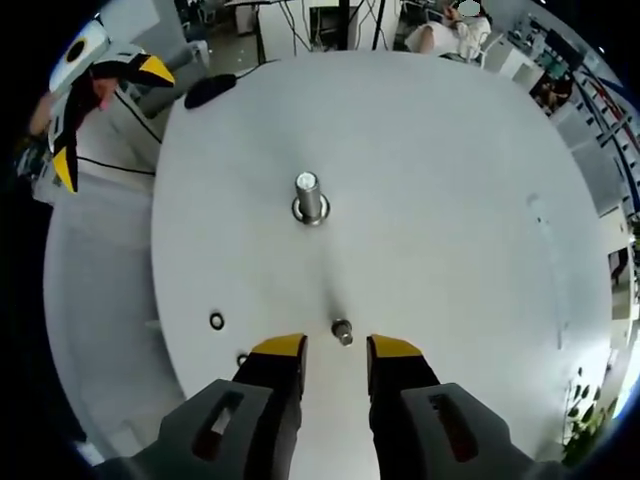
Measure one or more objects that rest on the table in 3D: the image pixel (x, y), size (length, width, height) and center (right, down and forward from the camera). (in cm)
- large silver bolt: [310, 206]; [3.5, 2.7, 6.7]; [-0.9, -3.3, 18.9] cm

